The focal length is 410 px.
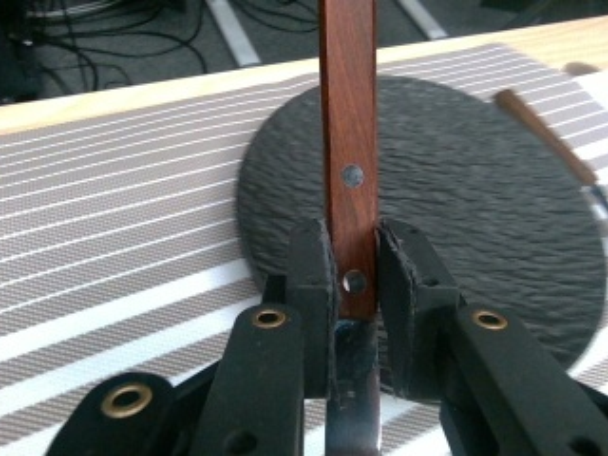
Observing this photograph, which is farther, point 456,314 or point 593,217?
point 593,217

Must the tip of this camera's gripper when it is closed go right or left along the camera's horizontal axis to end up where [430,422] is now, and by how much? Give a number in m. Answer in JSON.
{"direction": "right", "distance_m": 0.046}

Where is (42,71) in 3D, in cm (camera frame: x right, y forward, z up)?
(-71.3, 114.2, 42.8)

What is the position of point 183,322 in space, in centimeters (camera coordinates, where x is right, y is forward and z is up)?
(-5.8, 19.9, -4.5)

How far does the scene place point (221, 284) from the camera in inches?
8.33

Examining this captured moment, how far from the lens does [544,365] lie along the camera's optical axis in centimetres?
5.7

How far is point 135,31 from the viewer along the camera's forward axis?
127.9cm

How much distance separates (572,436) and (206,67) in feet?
4.366

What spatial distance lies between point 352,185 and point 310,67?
0.270 meters

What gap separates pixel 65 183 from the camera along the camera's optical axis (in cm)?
23.0

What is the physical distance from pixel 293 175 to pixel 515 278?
5.36 inches

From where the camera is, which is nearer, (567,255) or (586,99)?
(567,255)

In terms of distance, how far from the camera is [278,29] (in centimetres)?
138.6

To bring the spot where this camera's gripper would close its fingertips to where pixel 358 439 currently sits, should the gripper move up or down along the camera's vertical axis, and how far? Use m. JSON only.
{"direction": "down", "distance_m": 0.039}

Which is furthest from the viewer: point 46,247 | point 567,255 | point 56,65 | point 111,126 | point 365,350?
point 56,65

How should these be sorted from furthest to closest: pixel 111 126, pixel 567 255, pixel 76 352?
pixel 111 126 → pixel 567 255 → pixel 76 352

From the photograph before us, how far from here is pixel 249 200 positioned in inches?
8.46

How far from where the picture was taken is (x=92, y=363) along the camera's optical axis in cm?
18.4

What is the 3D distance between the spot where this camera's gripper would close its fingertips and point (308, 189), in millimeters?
126

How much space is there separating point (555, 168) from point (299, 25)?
1.340 m

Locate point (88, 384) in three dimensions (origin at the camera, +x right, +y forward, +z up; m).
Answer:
(-0.093, 0.180, -0.068)

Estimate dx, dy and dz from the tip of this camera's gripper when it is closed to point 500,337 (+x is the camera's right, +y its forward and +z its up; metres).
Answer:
(0.017, -0.050, -0.010)

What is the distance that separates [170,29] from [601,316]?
55.47 inches

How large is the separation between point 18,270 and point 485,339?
21.4 cm

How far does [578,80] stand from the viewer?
35.5cm

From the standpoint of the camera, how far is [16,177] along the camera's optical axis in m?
0.233

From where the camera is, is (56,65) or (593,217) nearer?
(593,217)
